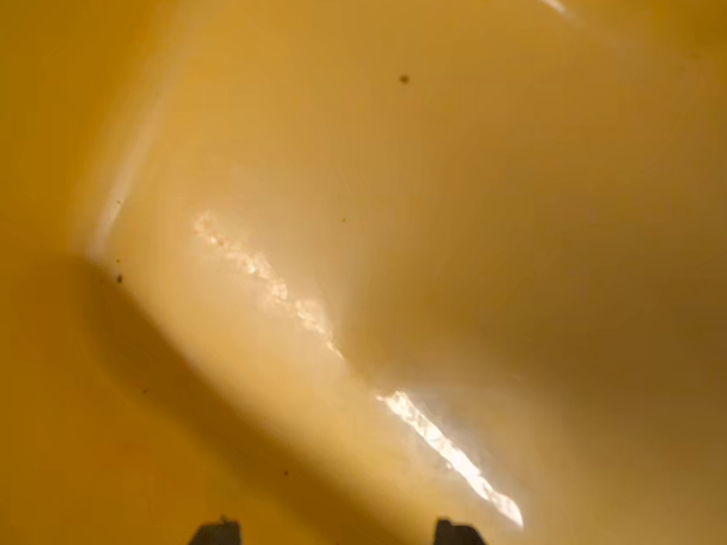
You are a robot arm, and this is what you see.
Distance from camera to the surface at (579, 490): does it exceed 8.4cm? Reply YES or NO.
YES
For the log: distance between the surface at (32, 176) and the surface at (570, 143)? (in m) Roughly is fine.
approximately 0.12m
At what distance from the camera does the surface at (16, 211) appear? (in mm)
approximately 126mm
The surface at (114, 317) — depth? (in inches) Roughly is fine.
approximately 6in
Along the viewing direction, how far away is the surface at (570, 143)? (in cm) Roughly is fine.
approximately 13cm
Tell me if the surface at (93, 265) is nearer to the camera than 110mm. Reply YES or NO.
NO
